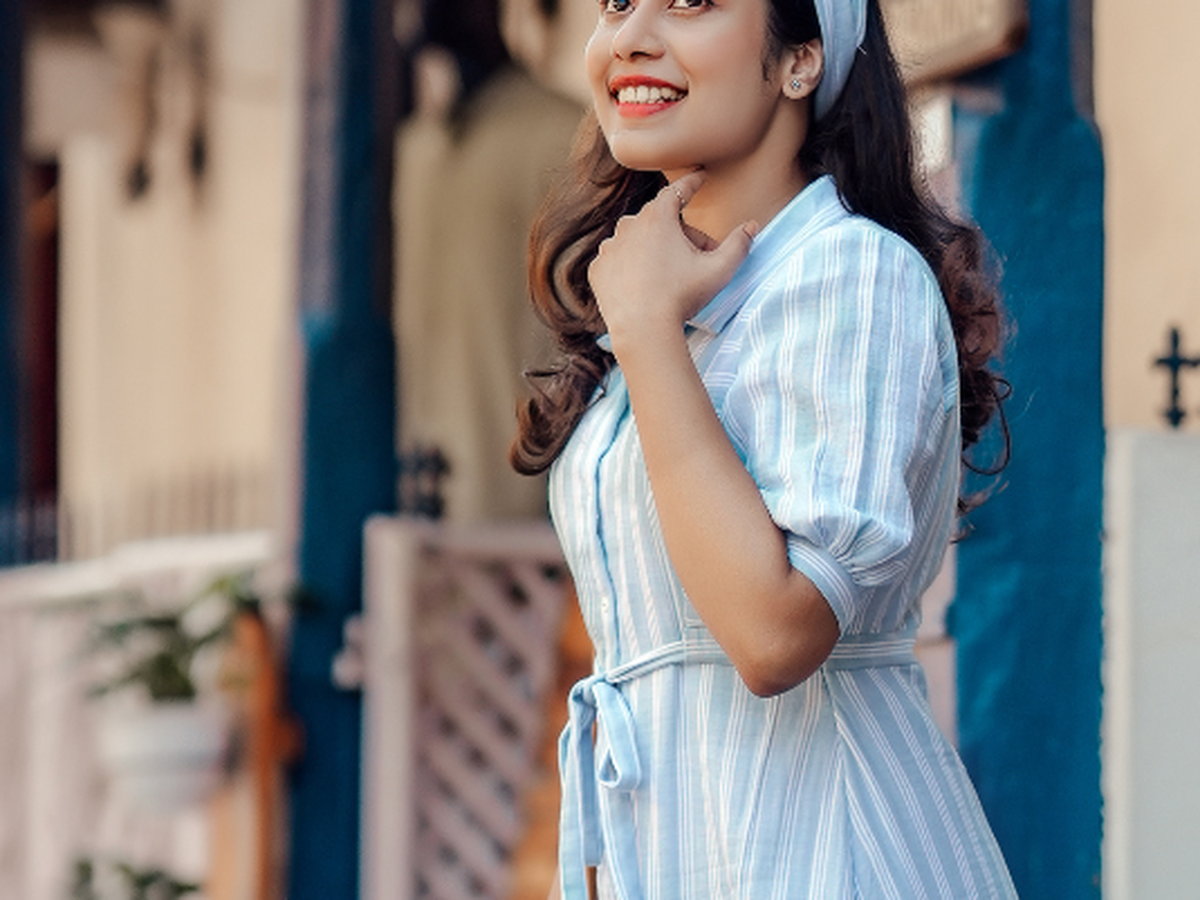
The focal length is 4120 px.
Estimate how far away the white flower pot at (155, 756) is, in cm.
755.1
